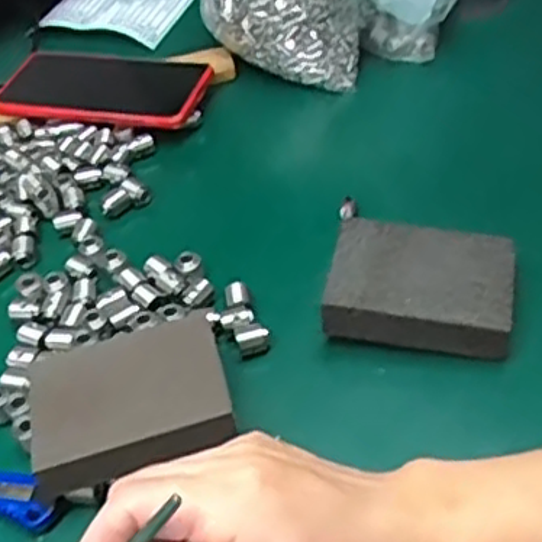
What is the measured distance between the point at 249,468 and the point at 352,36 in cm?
39.9

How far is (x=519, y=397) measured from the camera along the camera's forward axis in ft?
1.56

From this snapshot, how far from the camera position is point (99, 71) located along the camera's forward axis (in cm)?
66.8

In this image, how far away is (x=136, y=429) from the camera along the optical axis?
0.41 metres

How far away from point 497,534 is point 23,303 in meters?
0.30

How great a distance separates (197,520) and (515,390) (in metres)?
0.24

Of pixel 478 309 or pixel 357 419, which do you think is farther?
pixel 357 419

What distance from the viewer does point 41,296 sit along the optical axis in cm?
50.6

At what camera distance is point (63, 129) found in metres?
0.61

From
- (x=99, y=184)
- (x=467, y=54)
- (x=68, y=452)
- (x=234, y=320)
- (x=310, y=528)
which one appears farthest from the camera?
(x=467, y=54)

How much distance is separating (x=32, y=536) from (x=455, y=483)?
21.0cm

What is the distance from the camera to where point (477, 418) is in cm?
48.6

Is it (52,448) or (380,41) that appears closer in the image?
(52,448)

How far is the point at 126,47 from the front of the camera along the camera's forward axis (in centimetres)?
68.3

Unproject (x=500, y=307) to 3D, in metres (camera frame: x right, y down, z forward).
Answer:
(0.118, 0.019, 0.438)

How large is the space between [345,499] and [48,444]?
16.7 cm

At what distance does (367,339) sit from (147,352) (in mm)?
118

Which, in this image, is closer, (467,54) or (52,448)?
(52,448)

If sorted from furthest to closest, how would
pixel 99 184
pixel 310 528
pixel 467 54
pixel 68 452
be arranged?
pixel 467 54, pixel 99 184, pixel 68 452, pixel 310 528

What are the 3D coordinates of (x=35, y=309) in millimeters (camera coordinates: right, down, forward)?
(-138, 22, 501)

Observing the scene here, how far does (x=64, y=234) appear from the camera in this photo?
55.0 centimetres

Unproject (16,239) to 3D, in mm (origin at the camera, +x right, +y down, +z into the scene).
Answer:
(-162, -20, 542)

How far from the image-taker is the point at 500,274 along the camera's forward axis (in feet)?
1.50
